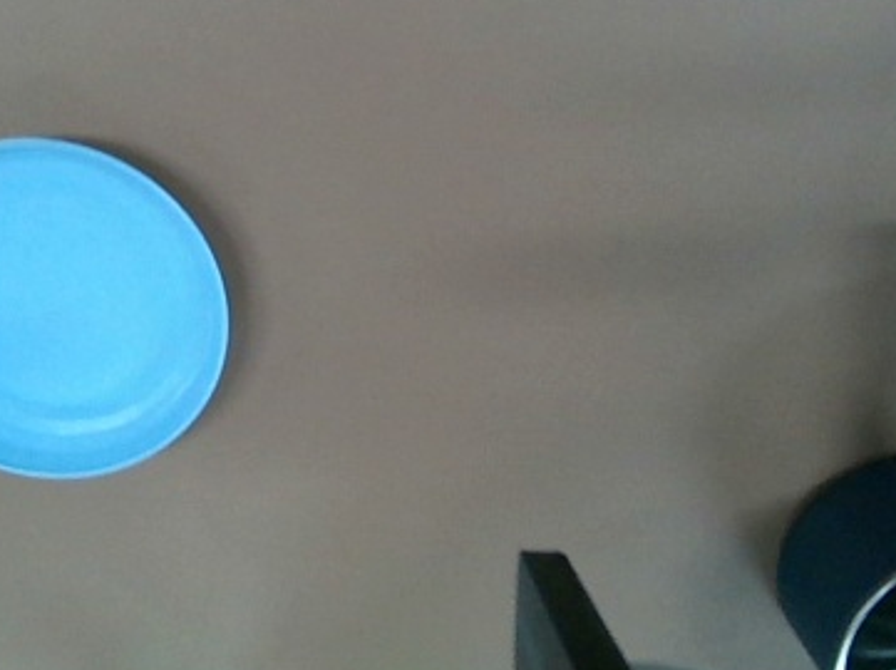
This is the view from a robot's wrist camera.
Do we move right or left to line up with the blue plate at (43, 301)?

left

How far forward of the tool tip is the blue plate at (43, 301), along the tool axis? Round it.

37 cm

